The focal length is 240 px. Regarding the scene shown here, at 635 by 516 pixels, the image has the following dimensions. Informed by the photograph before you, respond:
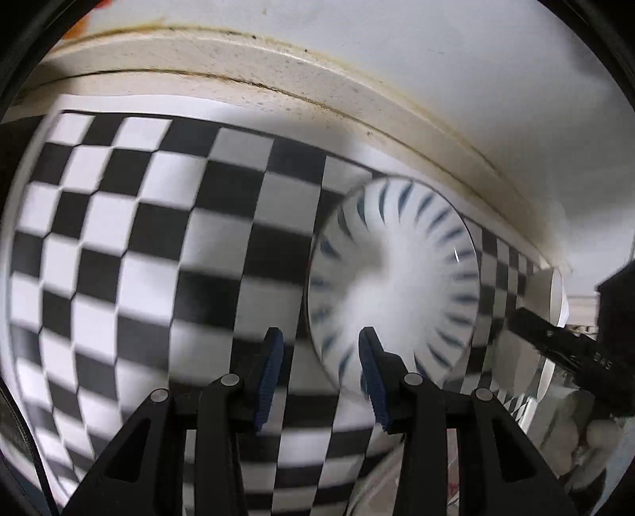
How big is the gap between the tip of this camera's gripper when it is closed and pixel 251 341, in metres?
0.084

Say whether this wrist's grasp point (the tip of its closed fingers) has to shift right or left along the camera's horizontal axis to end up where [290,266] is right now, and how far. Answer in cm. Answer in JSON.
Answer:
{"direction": "left", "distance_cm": 2.6}

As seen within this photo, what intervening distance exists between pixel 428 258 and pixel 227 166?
0.227 metres

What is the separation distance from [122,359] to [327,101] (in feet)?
1.066

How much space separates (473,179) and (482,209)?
53 mm

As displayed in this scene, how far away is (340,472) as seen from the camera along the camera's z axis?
211 mm

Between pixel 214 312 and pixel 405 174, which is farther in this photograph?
pixel 405 174

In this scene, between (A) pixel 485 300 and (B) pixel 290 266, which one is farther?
(A) pixel 485 300

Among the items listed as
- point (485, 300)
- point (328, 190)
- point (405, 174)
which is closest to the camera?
point (328, 190)

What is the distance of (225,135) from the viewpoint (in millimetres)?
183

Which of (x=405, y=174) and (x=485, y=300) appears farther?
(x=485, y=300)

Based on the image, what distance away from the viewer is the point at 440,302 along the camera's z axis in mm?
257

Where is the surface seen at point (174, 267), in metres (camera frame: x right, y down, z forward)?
(-0.116, -0.001, 0.166)

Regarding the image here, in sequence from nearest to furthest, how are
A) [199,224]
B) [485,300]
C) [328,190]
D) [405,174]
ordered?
[199,224] < [328,190] < [405,174] < [485,300]

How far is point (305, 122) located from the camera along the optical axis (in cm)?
21.4

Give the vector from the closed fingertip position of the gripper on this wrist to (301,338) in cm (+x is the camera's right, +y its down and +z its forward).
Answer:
(-1.7, 2.5, 7.2)

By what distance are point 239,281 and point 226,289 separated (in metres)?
0.012

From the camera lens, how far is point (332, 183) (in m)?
0.221

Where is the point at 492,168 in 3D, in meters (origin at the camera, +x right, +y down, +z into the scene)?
(0.255, -0.150, 0.273)

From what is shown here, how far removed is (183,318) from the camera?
0.546ft

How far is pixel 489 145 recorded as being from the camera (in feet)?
0.785

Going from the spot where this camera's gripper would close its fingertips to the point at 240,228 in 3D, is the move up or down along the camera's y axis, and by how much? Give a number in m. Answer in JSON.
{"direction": "up", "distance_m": 0.067}

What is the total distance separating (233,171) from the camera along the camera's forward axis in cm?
18.6

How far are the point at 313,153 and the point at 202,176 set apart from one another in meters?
0.105

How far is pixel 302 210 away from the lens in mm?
208

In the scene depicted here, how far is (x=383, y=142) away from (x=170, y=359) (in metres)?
0.306

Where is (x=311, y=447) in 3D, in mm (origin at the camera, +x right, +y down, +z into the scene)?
(-10, 183, 200)
